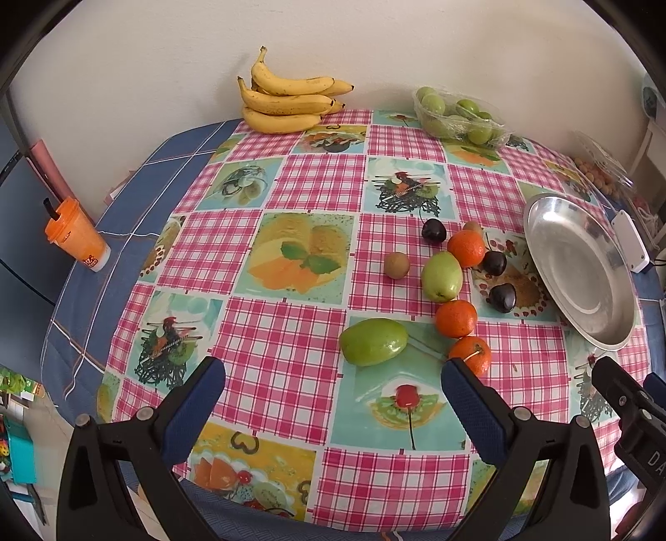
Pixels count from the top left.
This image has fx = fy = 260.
- Which of the green fruit at (x=373, y=341) or the point at (x=526, y=274) is the shorter distance from the camera?
- The green fruit at (x=373, y=341)
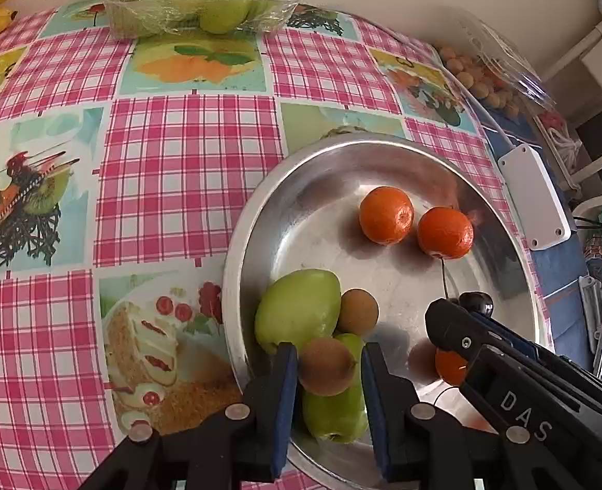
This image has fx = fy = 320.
- Which of the shiny round metal dish at (x=245, y=247) or the point at (x=376, y=273) is the shorter distance from the camera?
- The shiny round metal dish at (x=245, y=247)
